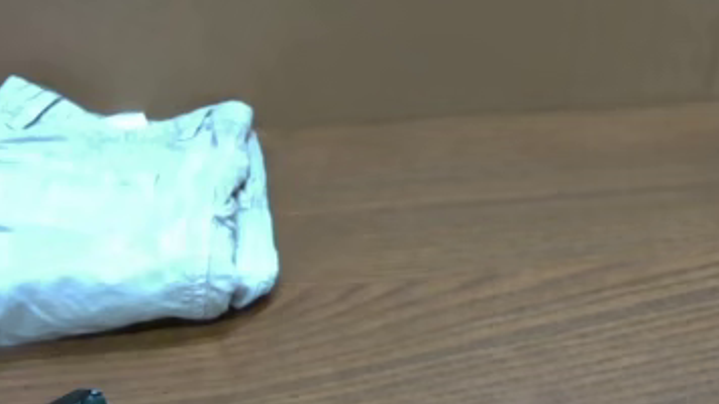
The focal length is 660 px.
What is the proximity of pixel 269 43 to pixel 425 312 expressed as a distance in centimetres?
30.9

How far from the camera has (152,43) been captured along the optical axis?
58.1 cm

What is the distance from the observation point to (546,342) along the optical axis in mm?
347

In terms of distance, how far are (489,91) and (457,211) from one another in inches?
7.24

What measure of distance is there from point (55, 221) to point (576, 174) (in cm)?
37.3

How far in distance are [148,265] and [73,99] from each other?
31.0 centimetres

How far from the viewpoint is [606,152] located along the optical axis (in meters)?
0.536

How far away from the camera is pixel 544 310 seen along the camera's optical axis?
37.1 centimetres

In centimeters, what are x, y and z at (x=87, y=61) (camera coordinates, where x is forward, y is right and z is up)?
(58.8, -23.1, 12.1)

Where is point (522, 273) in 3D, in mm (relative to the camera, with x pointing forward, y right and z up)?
(403, 102, -45)

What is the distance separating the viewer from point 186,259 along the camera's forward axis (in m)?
0.362

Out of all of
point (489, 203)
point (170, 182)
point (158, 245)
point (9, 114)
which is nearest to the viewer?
point (158, 245)

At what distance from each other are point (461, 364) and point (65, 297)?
0.208m

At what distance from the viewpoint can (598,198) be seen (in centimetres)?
47.4

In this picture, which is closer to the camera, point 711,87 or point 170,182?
point 170,182

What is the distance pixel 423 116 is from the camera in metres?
0.621

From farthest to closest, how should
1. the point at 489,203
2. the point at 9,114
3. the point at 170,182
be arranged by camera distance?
the point at 9,114 → the point at 489,203 → the point at 170,182

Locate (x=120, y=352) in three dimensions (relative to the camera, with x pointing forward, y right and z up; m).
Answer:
(0.372, -0.128, -0.082)

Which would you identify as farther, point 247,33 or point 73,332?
point 247,33

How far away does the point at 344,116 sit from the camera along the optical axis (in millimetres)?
619

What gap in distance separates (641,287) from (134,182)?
342 millimetres

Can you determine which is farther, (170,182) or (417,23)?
(417,23)

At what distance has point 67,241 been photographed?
40.0 cm
